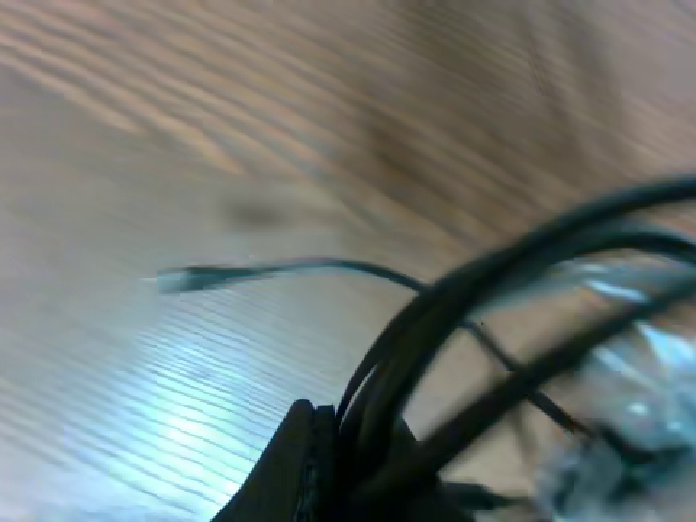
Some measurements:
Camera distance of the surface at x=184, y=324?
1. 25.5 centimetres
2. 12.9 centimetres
1
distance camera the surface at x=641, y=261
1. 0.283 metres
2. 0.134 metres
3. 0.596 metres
1
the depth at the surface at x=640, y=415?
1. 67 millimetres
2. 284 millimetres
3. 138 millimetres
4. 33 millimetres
2
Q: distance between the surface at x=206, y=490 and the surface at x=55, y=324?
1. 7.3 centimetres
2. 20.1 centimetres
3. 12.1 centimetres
3
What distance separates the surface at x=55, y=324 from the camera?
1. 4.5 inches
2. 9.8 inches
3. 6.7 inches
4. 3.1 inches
2
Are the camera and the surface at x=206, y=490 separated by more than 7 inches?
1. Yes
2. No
1
